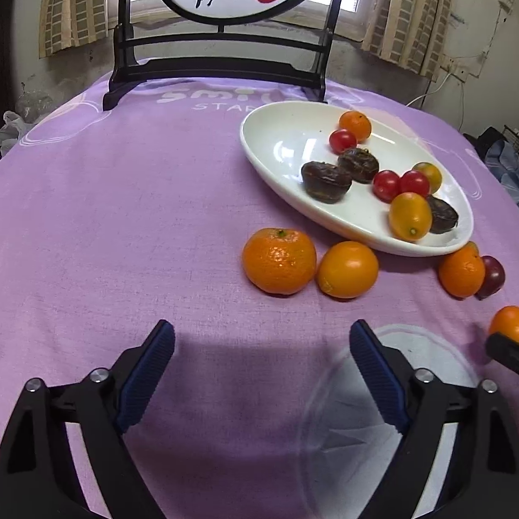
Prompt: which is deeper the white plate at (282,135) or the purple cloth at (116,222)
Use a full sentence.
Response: Of the pair the white plate at (282,135) and the purple cloth at (116,222), the one farther out is the white plate.

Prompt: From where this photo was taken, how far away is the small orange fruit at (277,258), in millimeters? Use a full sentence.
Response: From where the picture was taken, the small orange fruit at (277,258) is about 137 mm away.

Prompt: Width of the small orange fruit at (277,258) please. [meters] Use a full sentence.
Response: Edge to edge, the small orange fruit at (277,258) spans 0.042 m.

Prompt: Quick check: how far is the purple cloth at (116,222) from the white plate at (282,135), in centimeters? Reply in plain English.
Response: Straight-line distance, the purple cloth at (116,222) to the white plate at (282,135): 19.3 cm.

